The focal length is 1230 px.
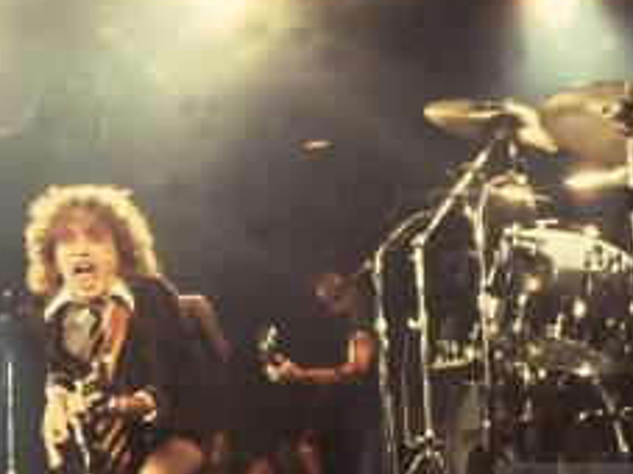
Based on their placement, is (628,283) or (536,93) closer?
(628,283)

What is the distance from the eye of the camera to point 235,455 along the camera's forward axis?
33.2ft

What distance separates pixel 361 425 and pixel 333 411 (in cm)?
285

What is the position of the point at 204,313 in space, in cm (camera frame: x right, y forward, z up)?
(-48, 530, -33)

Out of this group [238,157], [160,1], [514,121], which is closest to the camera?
[514,121]

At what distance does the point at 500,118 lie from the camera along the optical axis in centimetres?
553

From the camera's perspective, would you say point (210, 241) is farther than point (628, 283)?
Yes

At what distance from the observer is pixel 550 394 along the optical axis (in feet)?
16.8

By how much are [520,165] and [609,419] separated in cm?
158

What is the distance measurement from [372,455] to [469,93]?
2.60 m

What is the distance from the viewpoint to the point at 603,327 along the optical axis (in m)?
5.50

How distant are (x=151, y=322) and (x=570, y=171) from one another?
16.1 ft

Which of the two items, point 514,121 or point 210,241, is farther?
point 210,241

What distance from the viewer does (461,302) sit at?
21.8 feet

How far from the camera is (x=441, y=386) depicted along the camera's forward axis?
21.4ft

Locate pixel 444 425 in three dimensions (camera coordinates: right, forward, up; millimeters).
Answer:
(675, 6399, -990)

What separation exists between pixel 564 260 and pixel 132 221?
6.54ft

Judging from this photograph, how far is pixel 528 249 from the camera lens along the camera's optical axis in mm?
5471

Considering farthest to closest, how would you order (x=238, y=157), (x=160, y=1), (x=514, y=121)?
(x=238, y=157) > (x=160, y=1) > (x=514, y=121)

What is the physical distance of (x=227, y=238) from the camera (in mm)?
10690

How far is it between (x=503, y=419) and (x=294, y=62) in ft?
12.6

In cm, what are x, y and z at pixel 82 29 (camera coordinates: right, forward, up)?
(-149, 806, 131)

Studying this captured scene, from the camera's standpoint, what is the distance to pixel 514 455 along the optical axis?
16.8 feet
